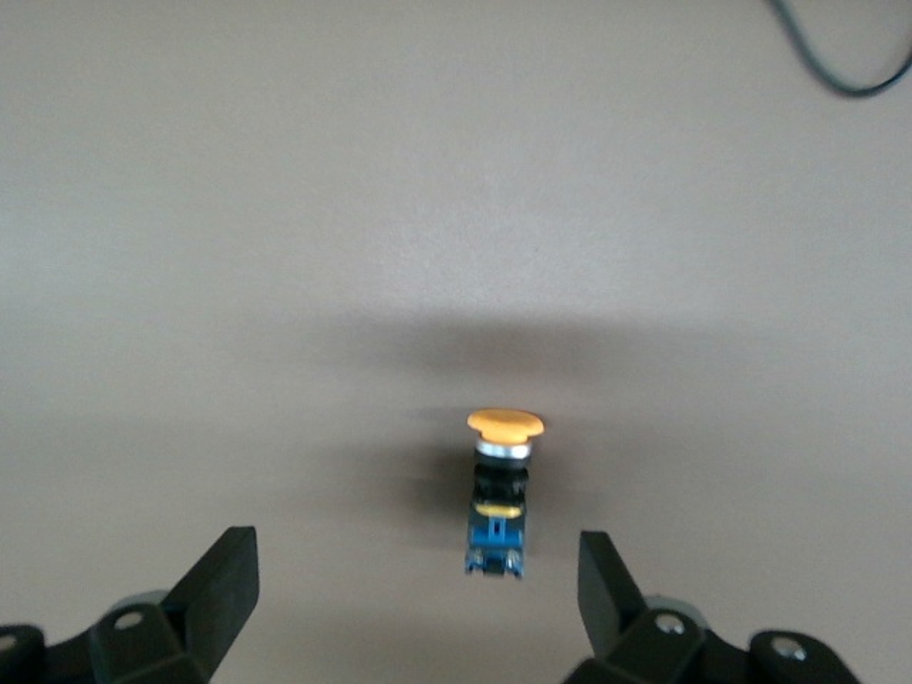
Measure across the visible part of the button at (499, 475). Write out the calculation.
Physical span ≈ 8.2 cm
Edges: (488, 573), (507, 410)
Apparent span = √((507 - 488)² + (573 - 410)²) = 164 px
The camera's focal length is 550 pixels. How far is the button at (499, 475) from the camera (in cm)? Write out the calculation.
Depth = focal length × physical span / apparent span = 550 × 8.2 / 164 = 27.5 cm
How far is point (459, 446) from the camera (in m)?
0.31
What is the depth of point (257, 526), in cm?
32.0
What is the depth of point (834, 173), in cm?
27.8
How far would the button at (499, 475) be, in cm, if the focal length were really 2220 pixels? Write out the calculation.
Depth = focal length × physical span / apparent span = 2220 × 8.2 / 164 = 111.0 cm
